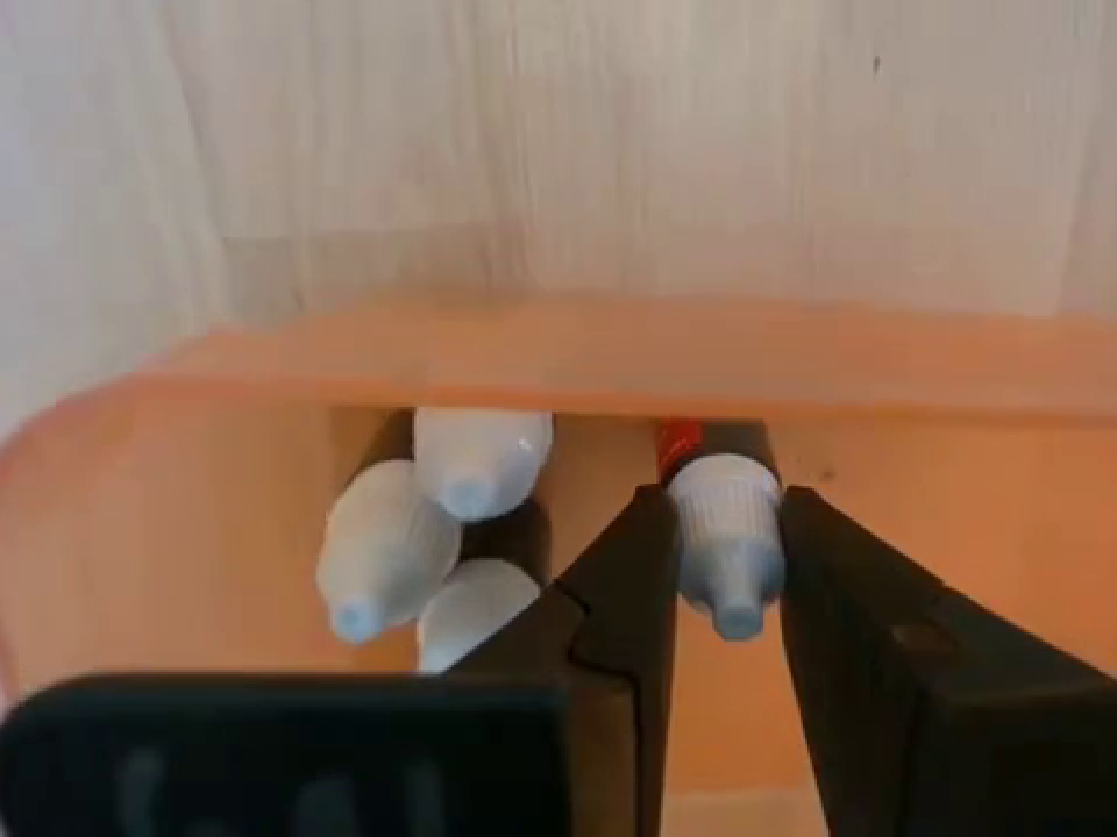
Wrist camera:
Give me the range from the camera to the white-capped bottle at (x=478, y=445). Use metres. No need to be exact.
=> That's 0.09 metres.
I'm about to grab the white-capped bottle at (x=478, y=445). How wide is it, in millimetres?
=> About 15 millimetres, judging by the image.
